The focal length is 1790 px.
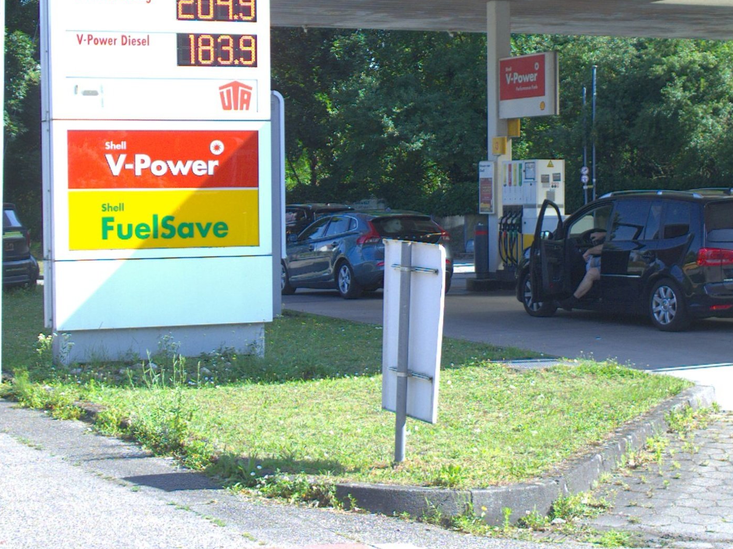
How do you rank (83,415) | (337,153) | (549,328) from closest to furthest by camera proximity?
(83,415) < (549,328) < (337,153)

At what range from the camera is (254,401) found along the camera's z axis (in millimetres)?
13653

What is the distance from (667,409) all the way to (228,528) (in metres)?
5.19

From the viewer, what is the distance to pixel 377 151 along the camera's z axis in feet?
156

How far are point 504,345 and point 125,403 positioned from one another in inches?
271

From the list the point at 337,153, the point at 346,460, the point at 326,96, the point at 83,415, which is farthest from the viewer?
the point at 337,153

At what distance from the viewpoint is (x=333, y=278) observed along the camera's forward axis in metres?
29.0

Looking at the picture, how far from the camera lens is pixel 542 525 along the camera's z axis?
968 centimetres

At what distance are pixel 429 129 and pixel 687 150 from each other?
22.5ft

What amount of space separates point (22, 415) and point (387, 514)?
487 centimetres

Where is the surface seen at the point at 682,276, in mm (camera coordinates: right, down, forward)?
(3634, 20, 20711)

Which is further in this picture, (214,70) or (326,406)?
(214,70)

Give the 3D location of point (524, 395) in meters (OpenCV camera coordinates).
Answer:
(1.23, 0.94, 13.97)

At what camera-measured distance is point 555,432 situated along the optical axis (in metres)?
12.1

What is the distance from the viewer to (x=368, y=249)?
27.9 m

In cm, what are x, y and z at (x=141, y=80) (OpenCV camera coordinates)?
(-197, -169, 1561)

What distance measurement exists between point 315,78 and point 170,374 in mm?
32934

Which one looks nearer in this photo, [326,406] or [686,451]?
[686,451]

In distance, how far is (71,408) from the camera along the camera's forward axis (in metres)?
13.4

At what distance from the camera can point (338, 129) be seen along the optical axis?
48.1m

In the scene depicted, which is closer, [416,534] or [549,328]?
[416,534]

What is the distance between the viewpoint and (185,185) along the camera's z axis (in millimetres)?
15812

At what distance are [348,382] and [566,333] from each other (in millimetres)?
6119
